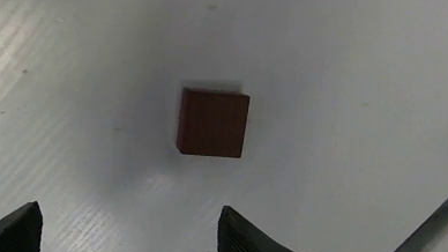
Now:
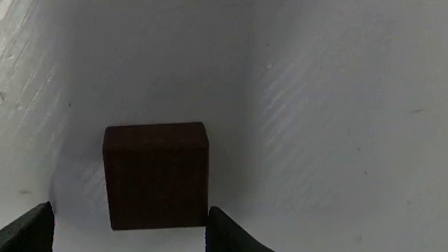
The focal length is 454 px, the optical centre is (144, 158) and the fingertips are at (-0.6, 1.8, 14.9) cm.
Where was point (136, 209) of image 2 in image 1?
[199, 136]
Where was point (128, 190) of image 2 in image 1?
[199, 123]
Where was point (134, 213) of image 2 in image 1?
[197, 138]
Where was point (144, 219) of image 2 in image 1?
[204, 144]
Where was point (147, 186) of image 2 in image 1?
[210, 122]
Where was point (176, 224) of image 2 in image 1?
[223, 154]
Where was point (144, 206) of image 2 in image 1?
[205, 136]
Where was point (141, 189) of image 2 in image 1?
[206, 123]
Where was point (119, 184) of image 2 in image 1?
[190, 115]
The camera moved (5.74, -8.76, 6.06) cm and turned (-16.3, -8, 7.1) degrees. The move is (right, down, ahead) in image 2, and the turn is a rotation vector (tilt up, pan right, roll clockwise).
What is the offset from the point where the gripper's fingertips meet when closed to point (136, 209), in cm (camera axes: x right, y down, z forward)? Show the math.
In image 1: (199, 136)
Lens distortion: small
Without the rotation = (199, 136) rotated by (16.3, 8, -7.1) degrees = (259, -13)
Shift in y = -13 − 209 = -222 px
Pixels from centre = -13 − 158 = -171 px
Depth = (focal length × move down − pixels from centre × move ahead) / shift = (454 × (-8.76) − (-171) × 6.06) / (-222) = (-3977.04 − (-1036.26)) / (-222) = -2940.78 / (-222) = 13.2 cm
Right of the camera = (x − centre x) × depth / focal length = (136 − 144) × 13.2 / 454 = -0.2 cm
Down from the camera = (y − centre y) × depth / focal length = (209 − 158) × 13.2 / 454 = 1.5 cm
Offset = (right, down, depth) − fingertips = (-0.2, 1.5, 13.2) − (-0.6, 1.8, 14.9) = (0.4, -0.3, -1.7) cm
Between the fingers? maybe
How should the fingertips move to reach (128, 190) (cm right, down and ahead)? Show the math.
In image 1: (199, 123)
Lens distortion: small
Without the rotation = (199, 123) rotated by (16.3, 8, -7.1) degrees = (257, -28)
Shift in y = -28 − 190 = -218 px
Pixels from centre = -28 − 158 = -186 px
Depth = (focal length × move down − pixels from centre × move ahead) / shift = (454 × (-8.76) − (-186) × 6.06) / (-218) = (-3977.04 − (-1127.16)) / (-218) = -2849.88 / (-218) = 13.1 cm
Right of the camera = (x − centre x) × depth / focal length = (128 − 144) × 13.1 / 454 = -0.5 cm
Down from the camera = (y − centre y) × depth / focal length = (190 − 158) × 13.1 / 454 = 0.9 cm
Offset = (right, down, depth) − fingertips = (-0.5, 0.9, 13.1) − (-0.6, 1.8, 14.9) = (0.1, -0.9, -1.8) cm
Between the fingers? no
